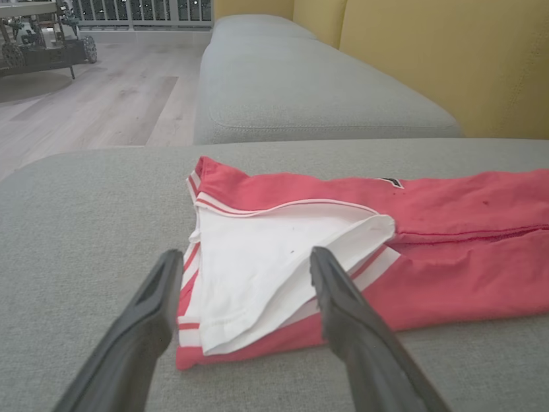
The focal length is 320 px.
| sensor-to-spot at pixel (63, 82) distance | 1912 mm. |
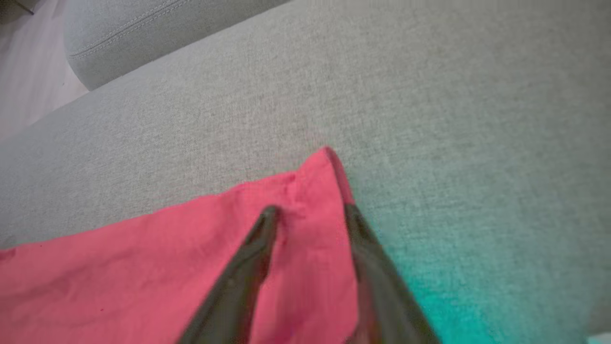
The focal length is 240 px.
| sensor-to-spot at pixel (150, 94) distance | 193 mm. |
